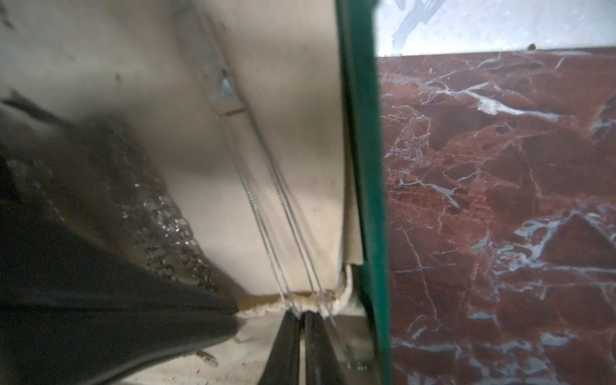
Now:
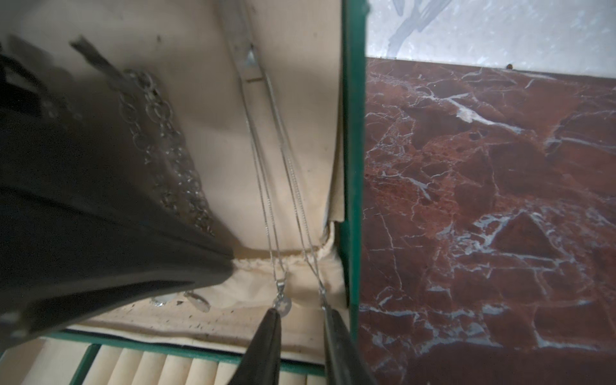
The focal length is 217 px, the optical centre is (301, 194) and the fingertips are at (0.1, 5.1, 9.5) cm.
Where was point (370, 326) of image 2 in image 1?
[404, 365]
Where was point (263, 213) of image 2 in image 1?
[267, 258]
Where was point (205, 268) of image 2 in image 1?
[204, 334]
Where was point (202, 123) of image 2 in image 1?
[185, 170]
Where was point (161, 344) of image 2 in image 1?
out of view
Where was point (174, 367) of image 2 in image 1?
out of view
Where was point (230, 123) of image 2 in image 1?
[215, 166]
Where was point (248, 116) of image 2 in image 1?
[232, 153]
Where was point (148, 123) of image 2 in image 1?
[119, 174]
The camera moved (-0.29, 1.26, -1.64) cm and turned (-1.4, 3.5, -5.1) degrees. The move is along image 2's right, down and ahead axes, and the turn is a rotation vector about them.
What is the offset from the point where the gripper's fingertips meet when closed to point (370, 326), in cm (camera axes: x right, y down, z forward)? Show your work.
Match in image 1: (404, 365)
Lens distortion: small
Corrected for the turn = (404, 365) rotated by (1.4, -3.5, 5.1) degrees = (372, 360)
Shift in y = 360 - 326 = 34 px
Pixels from centre = 360 - 194 = 166 px
Depth = (focal length * move down - pixels from centre * move ahead) / shift = (217 * 1.26 - 166 * (-1.64)) / 34 = (273.42 - (-272.24)) / 34 = 545.66 / 34 = 16.0 cm
Right of the camera ~ 5.2 cm
Down from the camera ~ 9.2 cm
Offset = (right, down, depth) - fingertips = (5.2, 9.2, 16.0) - (0.1, 5.1, 9.5) = (5.1, 4.1, 6.5) cm
Would the fingertips close on that exact spot? no
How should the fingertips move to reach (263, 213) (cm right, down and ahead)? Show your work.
Match in image 1: (267, 258)
Lens distortion: small
Corrected for the turn = (267, 258) rotated by (1.4, -3.5, 5.1) degrees = (248, 249)
Shift in y = 249 - 213 = 36 px
Pixels from centre = 249 - 194 = 55 px
Depth = (focal length * move down - pixels from centre * move ahead) / shift = (217 * 1.26 - 55 * (-1.64)) / 36 = (273.42 - (-90.2)) / 36 = 363.62 / 36 = 10.1 cm
Right of the camera = (x - centre x) * depth / focal length = (263 - 301) * 10.1 / 217 = -1.8 cm
Down from the camera = (y - centre y) * depth / focal length = (213 - 194) * 10.1 / 217 = 0.9 cm
Offset = (right, down, depth) - fingertips = (-1.8, 0.9, 10.1) - (0.1, 5.1, 9.5) = (-1.9, -4.2, 0.6) cm
Would the fingertips close on that exact spot? no
